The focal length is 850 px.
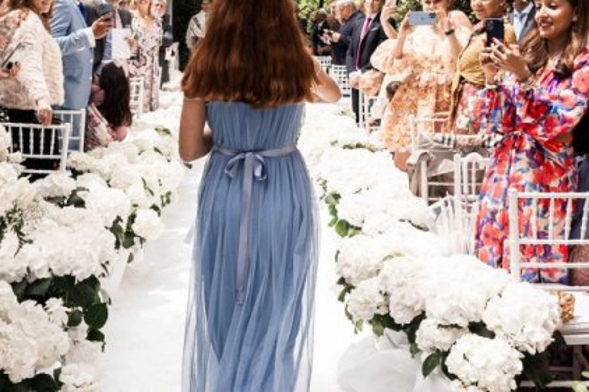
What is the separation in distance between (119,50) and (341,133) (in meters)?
2.44

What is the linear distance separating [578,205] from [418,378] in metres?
1.18

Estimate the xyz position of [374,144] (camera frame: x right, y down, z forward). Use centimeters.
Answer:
(68, -45, 737)

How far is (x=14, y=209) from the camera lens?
2318 mm

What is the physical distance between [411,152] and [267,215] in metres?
3.66

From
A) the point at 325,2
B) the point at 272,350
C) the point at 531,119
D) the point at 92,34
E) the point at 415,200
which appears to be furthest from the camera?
the point at 325,2

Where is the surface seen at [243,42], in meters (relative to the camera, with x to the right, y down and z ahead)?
(-0.18, -0.53, 2.88)

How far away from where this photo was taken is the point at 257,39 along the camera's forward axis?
9.46ft

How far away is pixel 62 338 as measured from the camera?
2947mm

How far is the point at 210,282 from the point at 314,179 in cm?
417

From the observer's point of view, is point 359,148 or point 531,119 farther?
point 359,148

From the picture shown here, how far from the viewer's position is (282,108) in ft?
9.88

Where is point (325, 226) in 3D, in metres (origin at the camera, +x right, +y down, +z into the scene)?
(0.25, 0.24, 7.05)

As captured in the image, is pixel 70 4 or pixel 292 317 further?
pixel 70 4

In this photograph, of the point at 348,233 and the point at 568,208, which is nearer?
the point at 568,208

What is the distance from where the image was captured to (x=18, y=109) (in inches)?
217

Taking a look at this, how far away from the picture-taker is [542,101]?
395 cm

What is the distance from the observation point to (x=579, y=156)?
4272 mm

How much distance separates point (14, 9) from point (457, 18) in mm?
3521

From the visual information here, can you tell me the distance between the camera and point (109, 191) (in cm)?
488

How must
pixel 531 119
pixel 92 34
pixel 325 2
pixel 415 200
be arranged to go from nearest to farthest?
1. pixel 531 119
2. pixel 415 200
3. pixel 92 34
4. pixel 325 2

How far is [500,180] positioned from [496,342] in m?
1.13

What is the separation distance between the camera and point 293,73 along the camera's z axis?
116 inches
